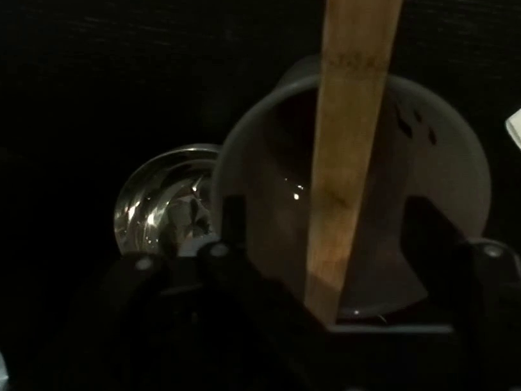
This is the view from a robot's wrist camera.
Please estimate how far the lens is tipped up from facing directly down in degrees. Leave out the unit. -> 25
